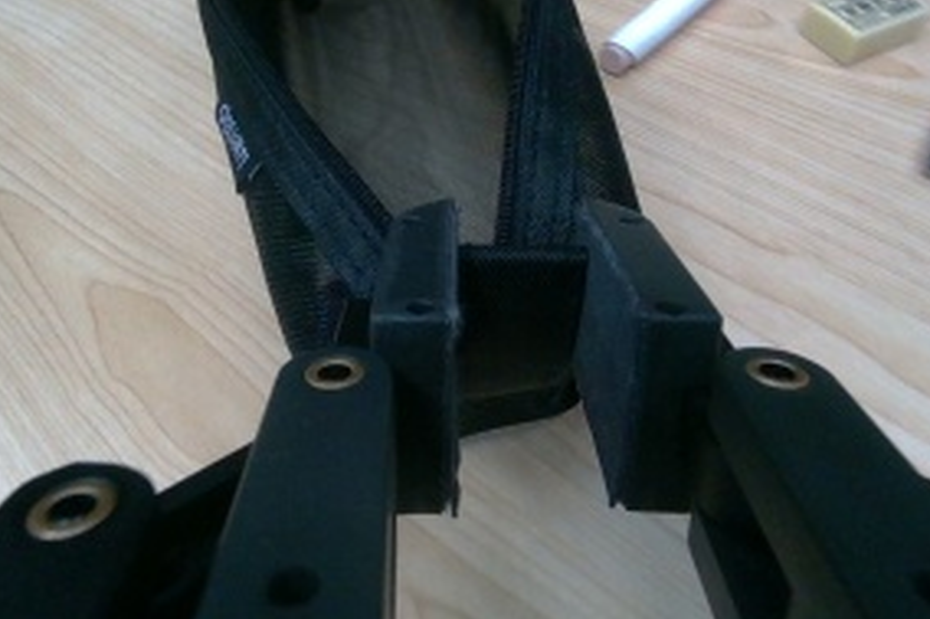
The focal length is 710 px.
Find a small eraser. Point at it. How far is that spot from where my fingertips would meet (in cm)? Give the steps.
Where the fingertips would meet: pixel (500, 273), depth ≈ 11.2 cm
Small eraser: pixel (862, 21), depth ≈ 23.3 cm
Ahead = object depth − fingertip depth = 23.3 − 11.2 = 12.1 cm
Right of the fingertips ≈ 12.9 cm
Down from the fingertips ≈ -7.6 cm
Total distance = √(ahead² + right² + down²) = √(12.1² + 12.9² + (-7.6)²) = 19.3 cm
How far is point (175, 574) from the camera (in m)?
0.062
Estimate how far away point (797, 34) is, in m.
0.250
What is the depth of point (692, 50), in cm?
24.8
